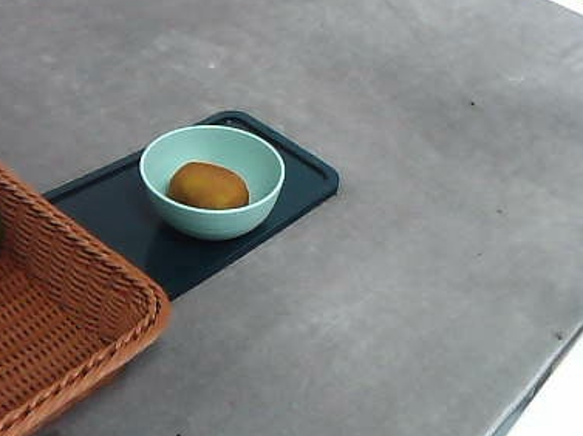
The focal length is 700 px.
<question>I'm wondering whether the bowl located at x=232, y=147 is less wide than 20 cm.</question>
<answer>Yes</answer>
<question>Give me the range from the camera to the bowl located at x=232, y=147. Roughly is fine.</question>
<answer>I'd say 64 cm.</answer>
